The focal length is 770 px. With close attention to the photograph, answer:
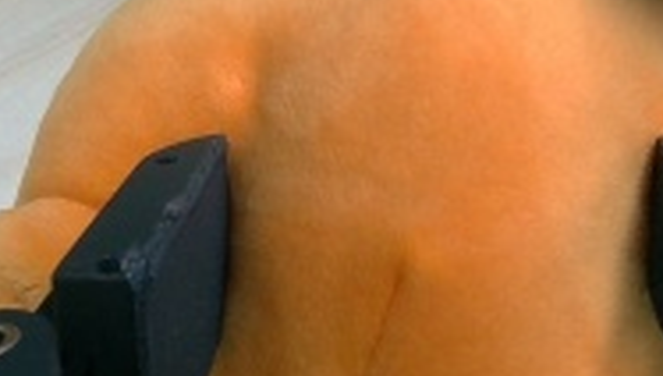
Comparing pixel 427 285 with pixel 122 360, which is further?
pixel 427 285

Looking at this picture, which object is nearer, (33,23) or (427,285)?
(427,285)

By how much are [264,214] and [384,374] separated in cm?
2.4

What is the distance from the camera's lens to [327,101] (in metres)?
0.093

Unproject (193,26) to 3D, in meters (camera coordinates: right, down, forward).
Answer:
(-0.018, -0.021, 0.100)

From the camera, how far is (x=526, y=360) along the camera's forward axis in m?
0.088

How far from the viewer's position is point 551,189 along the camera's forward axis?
0.089 metres

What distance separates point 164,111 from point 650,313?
0.214 ft

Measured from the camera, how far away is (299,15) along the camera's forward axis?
96 millimetres

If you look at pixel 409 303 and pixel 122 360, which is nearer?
pixel 122 360

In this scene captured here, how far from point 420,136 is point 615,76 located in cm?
2.6

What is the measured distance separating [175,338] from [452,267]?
32mm

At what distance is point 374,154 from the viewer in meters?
0.091

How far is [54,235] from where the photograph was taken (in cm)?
9.7

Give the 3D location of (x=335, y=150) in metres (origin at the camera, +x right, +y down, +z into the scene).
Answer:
(0.001, -0.005, 0.093)

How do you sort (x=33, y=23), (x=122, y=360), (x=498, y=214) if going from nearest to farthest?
(x=122, y=360), (x=498, y=214), (x=33, y=23)

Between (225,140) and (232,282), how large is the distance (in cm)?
1.8

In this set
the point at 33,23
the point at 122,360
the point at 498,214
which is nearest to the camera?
the point at 122,360

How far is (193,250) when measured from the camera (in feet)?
0.265

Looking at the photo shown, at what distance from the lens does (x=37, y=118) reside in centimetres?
20.2

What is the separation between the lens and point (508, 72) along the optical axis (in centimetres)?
8.9

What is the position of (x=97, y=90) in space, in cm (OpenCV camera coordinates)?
(-3.1, -1.3, 10.2)
